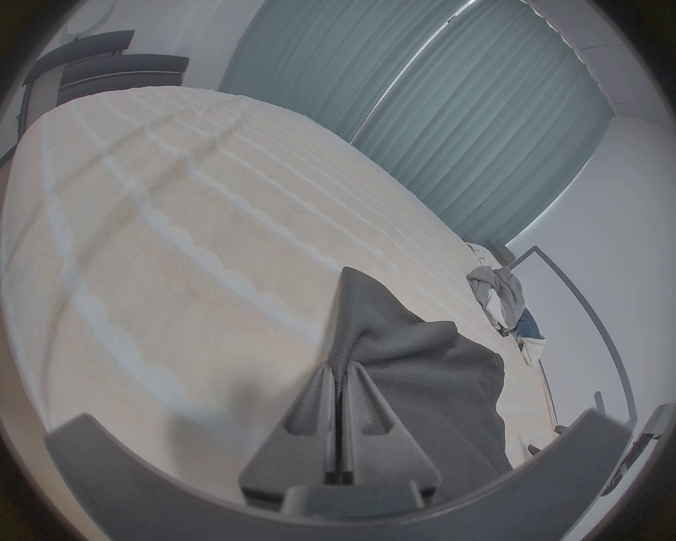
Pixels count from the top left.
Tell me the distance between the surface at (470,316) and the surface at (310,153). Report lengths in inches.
20.9 inches.

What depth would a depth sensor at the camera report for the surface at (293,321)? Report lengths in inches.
4.8 inches.

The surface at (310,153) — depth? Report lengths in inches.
15.7 inches.

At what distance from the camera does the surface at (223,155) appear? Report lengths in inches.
7.8 inches.

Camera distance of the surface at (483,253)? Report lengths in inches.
42.8 inches.

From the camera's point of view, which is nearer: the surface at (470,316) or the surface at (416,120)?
The surface at (470,316).

